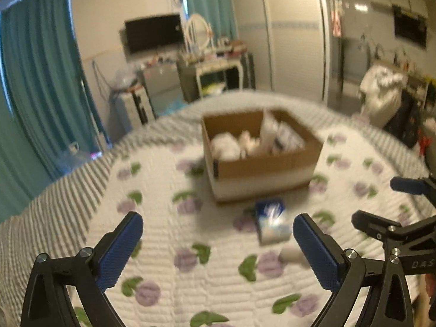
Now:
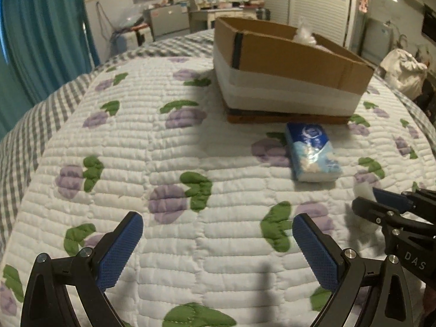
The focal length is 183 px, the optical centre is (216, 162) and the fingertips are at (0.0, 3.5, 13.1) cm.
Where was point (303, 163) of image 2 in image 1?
[263, 231]
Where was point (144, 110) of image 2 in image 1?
[161, 200]
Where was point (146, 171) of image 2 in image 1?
[170, 243]
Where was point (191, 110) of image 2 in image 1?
[193, 200]
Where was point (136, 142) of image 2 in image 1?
[160, 224]
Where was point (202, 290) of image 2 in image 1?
[209, 304]
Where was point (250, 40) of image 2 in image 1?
[223, 166]
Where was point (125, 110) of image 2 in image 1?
[147, 200]
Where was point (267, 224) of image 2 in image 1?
[242, 268]
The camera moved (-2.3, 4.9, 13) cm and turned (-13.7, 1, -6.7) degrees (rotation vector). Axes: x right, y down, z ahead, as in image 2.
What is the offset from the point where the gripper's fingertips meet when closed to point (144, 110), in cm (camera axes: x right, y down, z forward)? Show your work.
Same point in image 1: (161, 200)
Lens distortion: too large to triangulate
Estimated depth ≈ 23.3 cm
Right of the camera ≈ -9.9 cm
Down from the camera ≈ -7.3 cm
Offset = (right, down, depth) − fingertips = (-9.9, -7.3, 23.3) − (0.0, 3.5, 13.1) = (-9.9, -10.8, 10.2) cm
Between the fingers? no
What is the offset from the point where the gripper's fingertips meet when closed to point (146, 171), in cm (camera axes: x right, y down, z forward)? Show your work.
Same point in image 1: (170, 243)
Lens distortion: too large to triangulate
Estimated depth ≈ 18.4 cm
Right of the camera ≈ -7.4 cm
Down from the camera ≈ 1.0 cm
Offset = (right, down, depth) − fingertips = (-7.4, 1.0, 18.4) − (0.0, 3.5, 13.1) = (-7.4, -2.5, 5.3) cm
Between the fingers? no
